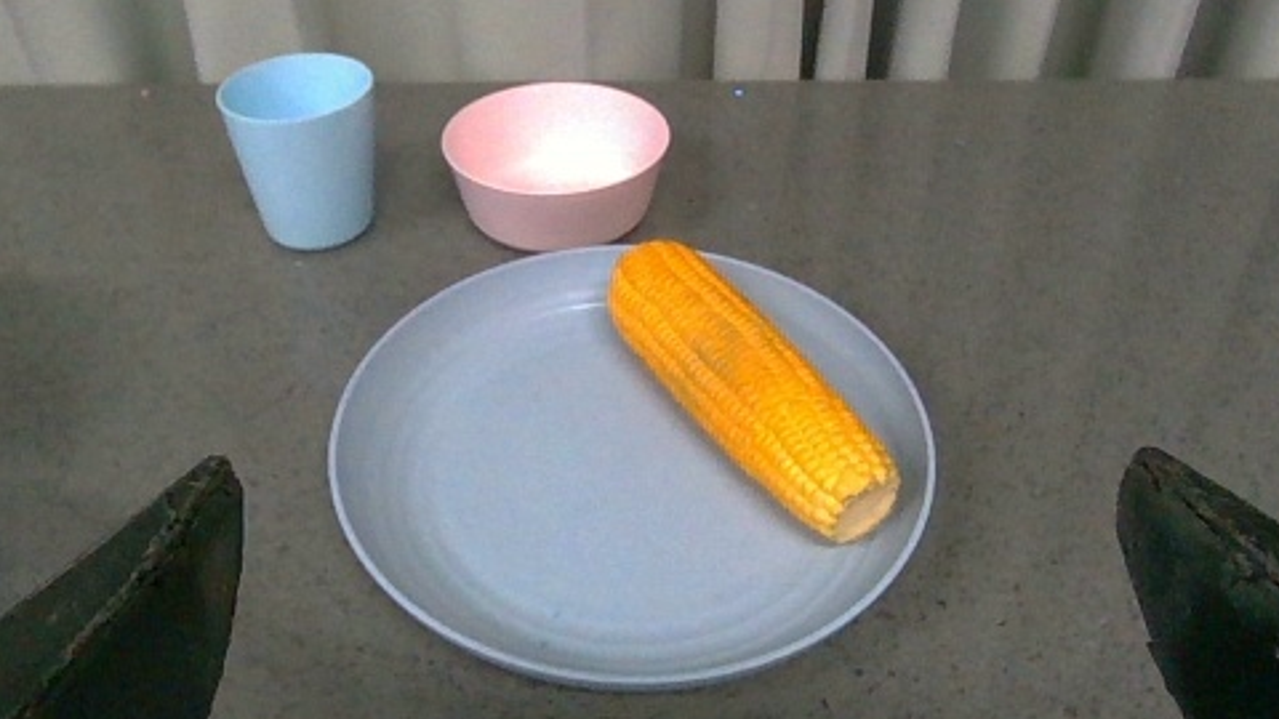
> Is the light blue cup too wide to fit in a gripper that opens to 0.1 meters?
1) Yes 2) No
2) No
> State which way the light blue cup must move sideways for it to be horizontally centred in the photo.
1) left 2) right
2) right
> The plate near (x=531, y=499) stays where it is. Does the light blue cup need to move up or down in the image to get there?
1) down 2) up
1) down
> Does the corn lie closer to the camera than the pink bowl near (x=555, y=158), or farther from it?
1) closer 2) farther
1) closer
